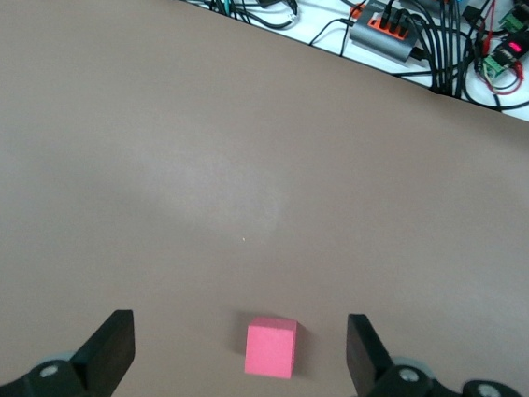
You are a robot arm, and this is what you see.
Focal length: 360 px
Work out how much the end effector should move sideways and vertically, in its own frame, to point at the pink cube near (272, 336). right by 2.1 cm, down by 14.2 cm
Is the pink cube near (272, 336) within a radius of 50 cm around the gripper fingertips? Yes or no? yes
